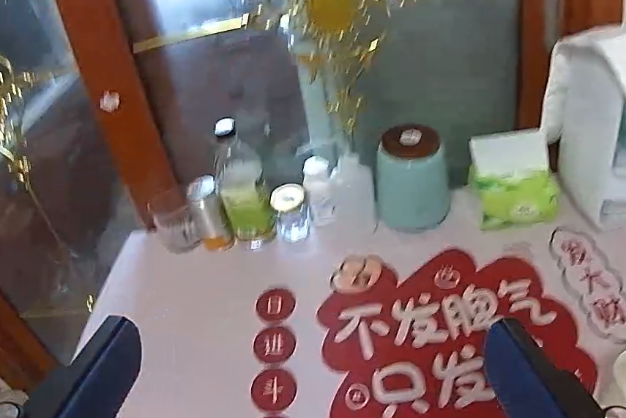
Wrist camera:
**Question:** Should I tell a person facing the camera to turn to their right from the green packet seen at [519, 199] to find the teal canister?
(A) no
(B) yes
**Answer:** (B)

**Question:** Sliding the teal canister straight sideways out of the frame, which way is the longer trip, left or right?
(A) left
(B) right
**Answer:** (A)

**Question:** Taking x to grow rightward, would the offset dx = x_centre - x_object for the green packet seen at [519, 199] be negative or positive?
(A) negative
(B) positive
**Answer:** (A)

